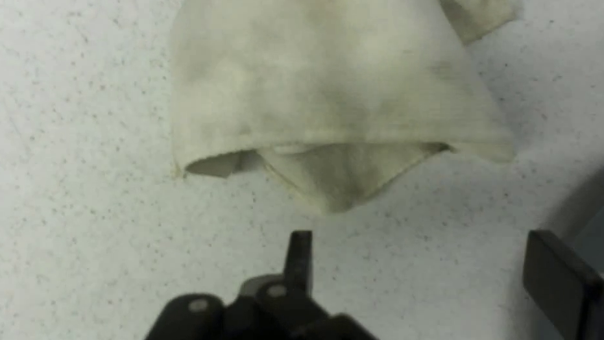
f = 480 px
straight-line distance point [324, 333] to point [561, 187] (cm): 25.5
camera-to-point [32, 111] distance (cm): 25.2
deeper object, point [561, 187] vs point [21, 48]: point [561, 187]
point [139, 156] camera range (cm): 26.4
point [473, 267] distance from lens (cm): 30.7
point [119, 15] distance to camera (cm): 24.0
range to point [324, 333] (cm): 9.4
